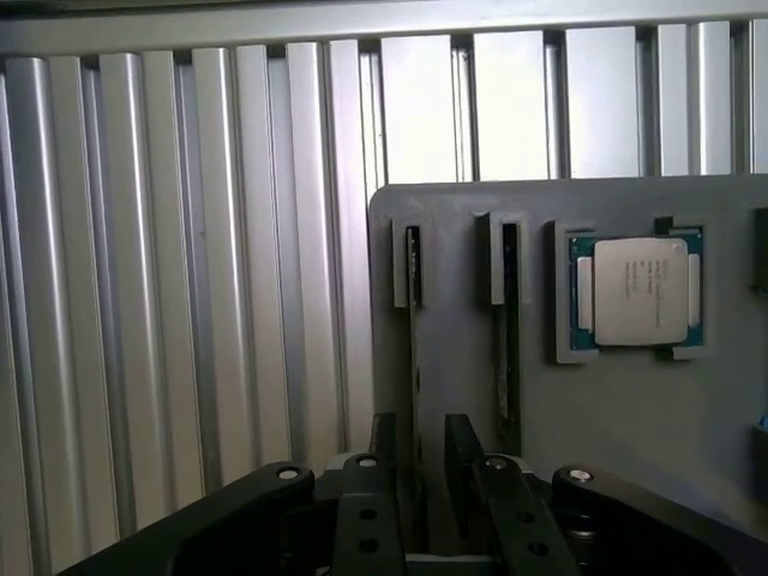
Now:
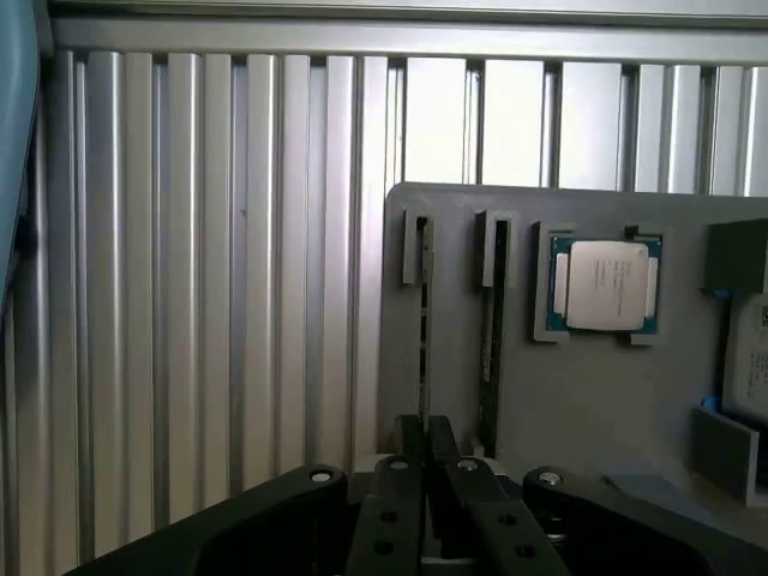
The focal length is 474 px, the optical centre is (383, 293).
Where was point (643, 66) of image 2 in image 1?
[661, 27]
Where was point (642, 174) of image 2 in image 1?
[669, 155]
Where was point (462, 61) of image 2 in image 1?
[446, 38]
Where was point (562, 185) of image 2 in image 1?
[575, 174]
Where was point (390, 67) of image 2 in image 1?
[361, 52]
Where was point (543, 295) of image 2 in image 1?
[564, 308]
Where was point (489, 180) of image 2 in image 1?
[487, 173]
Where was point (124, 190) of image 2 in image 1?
[59, 219]
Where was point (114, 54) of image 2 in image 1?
[35, 60]
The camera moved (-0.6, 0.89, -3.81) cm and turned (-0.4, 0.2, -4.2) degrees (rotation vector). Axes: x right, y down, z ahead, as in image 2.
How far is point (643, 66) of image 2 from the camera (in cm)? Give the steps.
Match in image 1: (661, 27)
Lens distortion: small
Corrected for the turn = (661, 27) rotated by (0.4, -0.2, 4.2) degrees = (679, 44)
Shift in x = 679 - 643 = 36 px
Pixels from centre = 679 - 383 = 296 px
Depth = (focal length × move right - pixels from centre × move ahead) / shift = (474 × (-0.6) - 296 × (-3.81)) / 36 = (-284.4 - (-1127.76)) / 36 = 843.36 / 36 = 23.4 cm
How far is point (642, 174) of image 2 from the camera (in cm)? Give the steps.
Match in image 1: (669, 155)
Lens distortion: small
Corrected for the turn = (669, 155) rotated by (0.4, -0.2, 4.2) degrees = (677, 173)
Shift in x = 677 - 642 = 35 px
Pixels from centre = 677 - 383 = 294 px
Depth = (focal length × move right - pixels from centre × move ahead) / shift = (474 × (-0.6) - 294 × (-3.81)) / 35 = (-284.4 - (-1120.14)) / 35 = 835.74 / 35 = 23.9 cm
